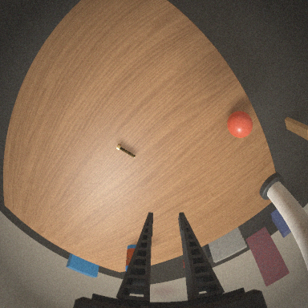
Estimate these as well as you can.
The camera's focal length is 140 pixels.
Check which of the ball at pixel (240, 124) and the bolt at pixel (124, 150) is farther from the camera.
the bolt
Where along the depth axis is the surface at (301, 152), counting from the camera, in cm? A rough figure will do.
about 122 centimetres
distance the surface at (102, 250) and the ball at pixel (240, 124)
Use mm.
about 626 millimetres
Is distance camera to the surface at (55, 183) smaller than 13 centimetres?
nope
